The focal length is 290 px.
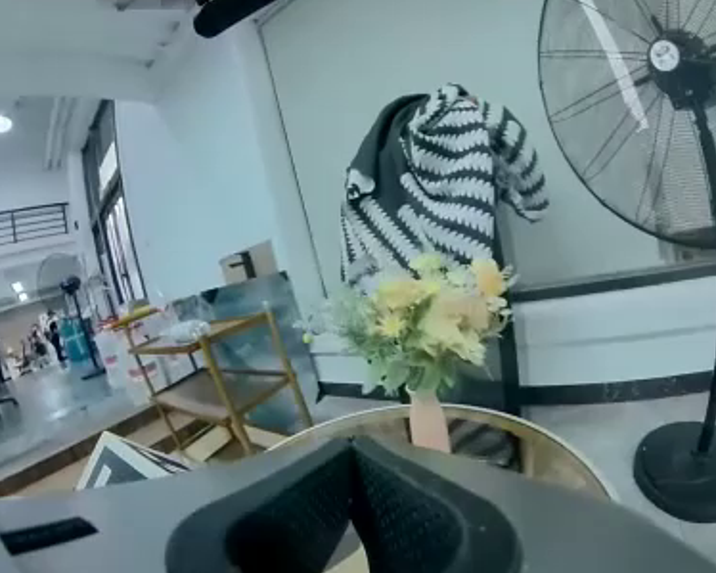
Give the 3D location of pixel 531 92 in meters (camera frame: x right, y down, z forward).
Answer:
(0.717, -0.802, 0.971)

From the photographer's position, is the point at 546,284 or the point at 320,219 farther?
the point at 320,219

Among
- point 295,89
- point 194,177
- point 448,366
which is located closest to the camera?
point 448,366

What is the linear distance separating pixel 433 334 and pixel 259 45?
221.9 centimetres

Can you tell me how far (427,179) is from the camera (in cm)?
65.3

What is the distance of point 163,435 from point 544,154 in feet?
7.519

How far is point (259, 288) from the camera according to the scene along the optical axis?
1.374 metres

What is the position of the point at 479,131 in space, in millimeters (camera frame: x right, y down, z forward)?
(281, -359, 598)

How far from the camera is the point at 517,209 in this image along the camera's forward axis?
75.5 cm

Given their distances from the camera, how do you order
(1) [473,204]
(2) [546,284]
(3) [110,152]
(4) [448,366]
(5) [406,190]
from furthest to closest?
(3) [110,152], (2) [546,284], (5) [406,190], (1) [473,204], (4) [448,366]

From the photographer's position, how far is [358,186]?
761 mm

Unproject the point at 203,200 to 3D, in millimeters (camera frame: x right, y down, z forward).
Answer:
(-1089, -619, 1861)

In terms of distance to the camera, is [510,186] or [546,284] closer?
[510,186]

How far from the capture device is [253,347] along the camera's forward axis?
1.303 m

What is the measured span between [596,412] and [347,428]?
41.12 inches

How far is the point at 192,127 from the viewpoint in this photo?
1.783 metres

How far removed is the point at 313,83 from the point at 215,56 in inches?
31.19

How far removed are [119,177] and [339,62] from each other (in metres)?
3.767

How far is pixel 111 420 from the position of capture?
1.309 meters

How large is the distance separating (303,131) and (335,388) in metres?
1.525

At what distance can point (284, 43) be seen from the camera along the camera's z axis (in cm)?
149.7

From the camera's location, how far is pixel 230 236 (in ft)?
5.852

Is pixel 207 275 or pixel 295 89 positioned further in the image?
pixel 207 275
